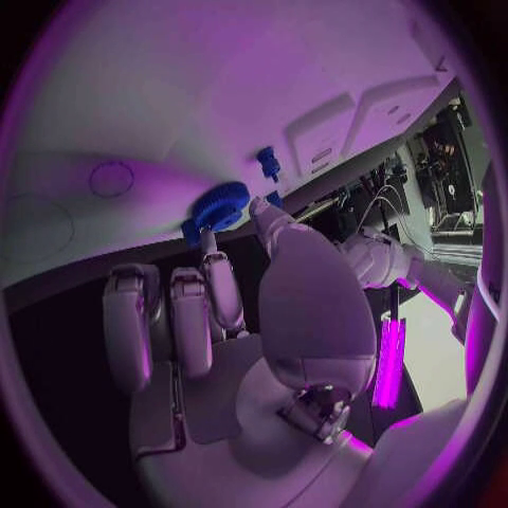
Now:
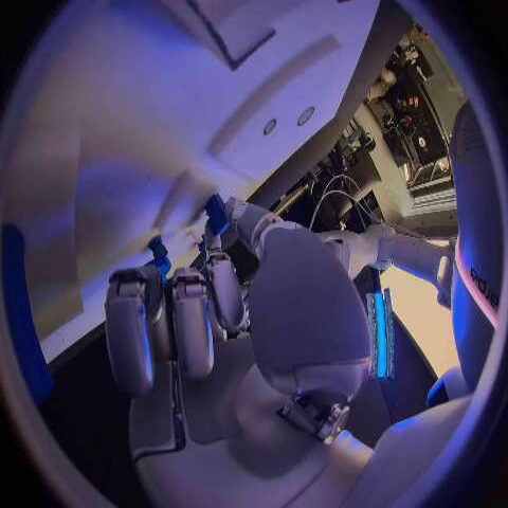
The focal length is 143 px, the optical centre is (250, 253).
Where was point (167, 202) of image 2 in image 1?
[321, 109]
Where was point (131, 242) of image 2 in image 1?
[265, 123]
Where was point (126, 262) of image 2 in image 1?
[232, 152]
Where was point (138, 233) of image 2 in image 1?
[280, 117]
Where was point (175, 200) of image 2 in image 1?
[324, 114]
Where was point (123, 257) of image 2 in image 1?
[241, 137]
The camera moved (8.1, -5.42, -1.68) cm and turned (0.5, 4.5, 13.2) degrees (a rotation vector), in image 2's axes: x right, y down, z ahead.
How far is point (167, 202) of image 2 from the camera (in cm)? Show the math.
Match in image 1: (321, 109)
Lens distortion: too large to triangulate
Depth ≈ 8.9 cm
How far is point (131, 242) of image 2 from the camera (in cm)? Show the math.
Match in image 1: (265, 123)
Lens distortion: too large to triangulate
Depth ≈ 8.9 cm
